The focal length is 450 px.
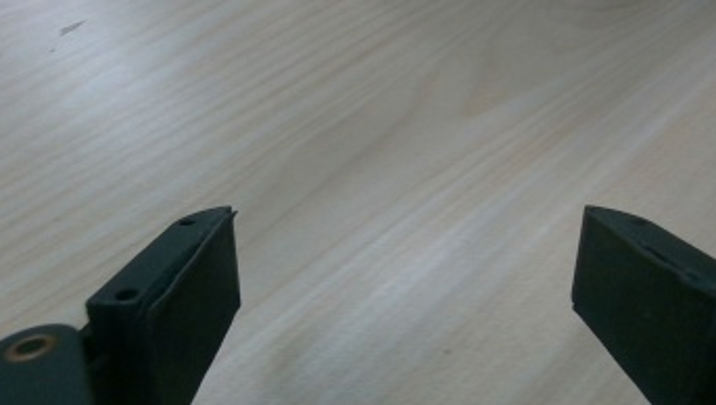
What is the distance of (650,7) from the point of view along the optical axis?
0.206 metres

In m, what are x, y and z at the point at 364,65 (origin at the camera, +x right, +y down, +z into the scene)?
(0.003, -0.057, 0.188)

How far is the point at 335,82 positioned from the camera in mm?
183

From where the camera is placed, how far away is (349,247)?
145mm

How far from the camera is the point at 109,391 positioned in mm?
63

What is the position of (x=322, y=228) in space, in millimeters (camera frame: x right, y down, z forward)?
(-12, 9, 149)

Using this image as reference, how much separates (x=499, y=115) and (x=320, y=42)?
3.28 inches

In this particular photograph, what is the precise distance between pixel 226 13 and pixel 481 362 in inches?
7.15

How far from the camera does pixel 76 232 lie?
0.487ft

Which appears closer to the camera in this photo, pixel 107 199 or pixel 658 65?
pixel 107 199

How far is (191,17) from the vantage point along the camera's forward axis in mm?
206

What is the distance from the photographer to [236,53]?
0.634 ft

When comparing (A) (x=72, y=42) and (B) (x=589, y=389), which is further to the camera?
(A) (x=72, y=42)

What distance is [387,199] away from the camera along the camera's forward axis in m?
0.154

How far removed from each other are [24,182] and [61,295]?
0.161 ft

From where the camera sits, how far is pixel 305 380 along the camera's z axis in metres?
0.124

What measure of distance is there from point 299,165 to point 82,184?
7.5cm

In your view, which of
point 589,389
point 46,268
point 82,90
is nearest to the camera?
point 589,389

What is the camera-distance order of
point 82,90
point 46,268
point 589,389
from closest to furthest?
point 589,389 < point 46,268 < point 82,90

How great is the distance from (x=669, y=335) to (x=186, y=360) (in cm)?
7.5

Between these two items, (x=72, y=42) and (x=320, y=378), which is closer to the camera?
(x=320, y=378)

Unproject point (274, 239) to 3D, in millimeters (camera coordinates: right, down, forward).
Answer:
(-27, 12, 147)

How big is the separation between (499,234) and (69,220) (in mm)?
142
